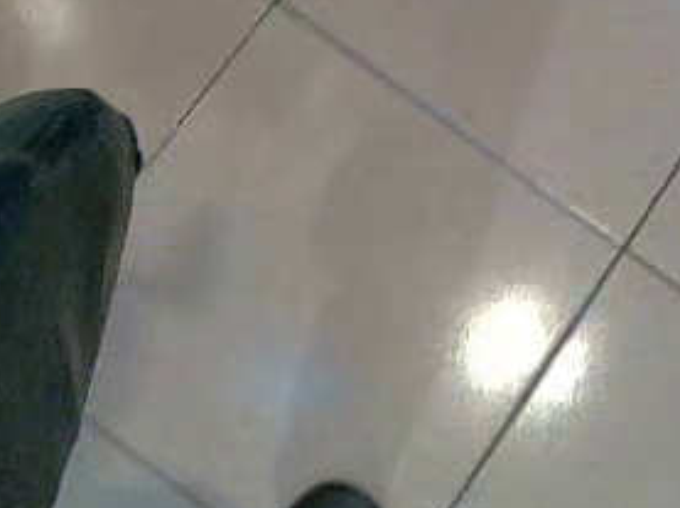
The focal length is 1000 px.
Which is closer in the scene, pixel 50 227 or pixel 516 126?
pixel 50 227

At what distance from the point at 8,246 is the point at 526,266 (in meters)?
0.597

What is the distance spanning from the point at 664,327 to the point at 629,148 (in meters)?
0.120

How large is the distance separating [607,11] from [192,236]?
318mm

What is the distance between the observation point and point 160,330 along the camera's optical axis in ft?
2.124

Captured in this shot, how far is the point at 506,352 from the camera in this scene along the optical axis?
648mm

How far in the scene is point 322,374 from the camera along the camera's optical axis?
64.6 cm

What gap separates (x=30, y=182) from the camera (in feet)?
0.253

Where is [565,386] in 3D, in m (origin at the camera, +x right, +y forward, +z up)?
(0.146, 0.644, -0.084)

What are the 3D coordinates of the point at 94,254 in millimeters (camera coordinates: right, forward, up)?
(-22, 94, 0)

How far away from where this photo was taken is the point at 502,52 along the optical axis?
25.91 inches

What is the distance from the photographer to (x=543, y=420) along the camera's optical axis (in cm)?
64.3

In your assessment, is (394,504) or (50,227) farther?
(394,504)

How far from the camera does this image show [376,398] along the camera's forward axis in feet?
2.113

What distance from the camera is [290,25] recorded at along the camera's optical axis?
661mm

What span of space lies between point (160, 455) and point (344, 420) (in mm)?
114

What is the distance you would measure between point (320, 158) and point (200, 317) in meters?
0.127

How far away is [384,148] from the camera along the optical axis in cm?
65.6

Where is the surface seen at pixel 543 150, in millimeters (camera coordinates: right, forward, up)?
(137, 655, 69)

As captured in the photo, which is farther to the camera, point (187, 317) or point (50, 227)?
point (187, 317)

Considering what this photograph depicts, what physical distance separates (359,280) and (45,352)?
0.569 meters
